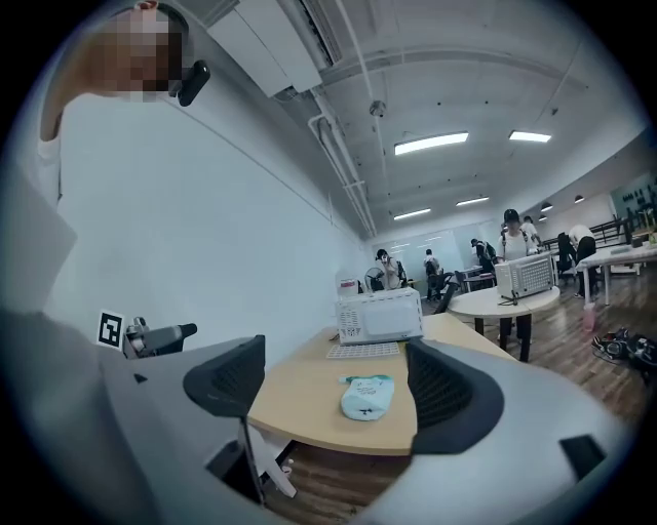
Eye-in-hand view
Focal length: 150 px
Prompt: nearer the camera? the pouch seen at (369, 395) or point (453, 197)
Reply in plain English.
Response: Going with the pouch seen at (369, 395).

Prompt: Between point (218, 248) and point (467, 269), which is at greater depth? Reply in plain English.
Response: Point (467, 269) sits farther back.

Prompt: what's the real distance point (453, 197) to the pouch seen at (369, 395)
Report lengths in cm. Reply in plain English.
Response: It's about 682.1 cm.

Prompt: How far into the scene is point (371, 148), counting from the camera? Report lengths in cm. Reply in plain English.
Response: About 276.2 cm from the camera.

Prompt: point (197, 282) or point (254, 140) nearer to camera
Reply in plain English.
Response: That's point (197, 282).

Prompt: Depth estimate for point (355, 399), please. Report lengths in cm. Reply in plain English.
Response: About 34.6 cm.

Prompt: Between point (254, 140) and point (467, 269), what's the distance? Report lengths in cm. Reply in plain English.
Response: 646.0 cm or so.

